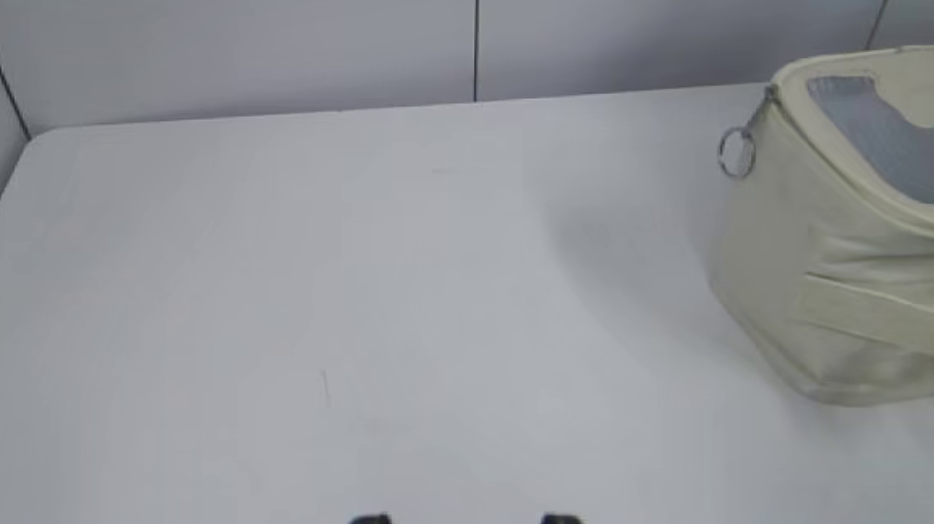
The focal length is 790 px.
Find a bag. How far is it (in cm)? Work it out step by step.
Pixel: (842, 277)
Edges: (836, 55), (836, 403)
Size in the image = 403 - 55 = 348 px
Actual size ≈ 19.2 cm
Depth = focal length × actual size / size in the image = 790 × 19.2 / 348 = 43.6 cm
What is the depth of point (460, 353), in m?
0.478
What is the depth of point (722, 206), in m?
0.581
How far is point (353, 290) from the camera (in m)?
0.517
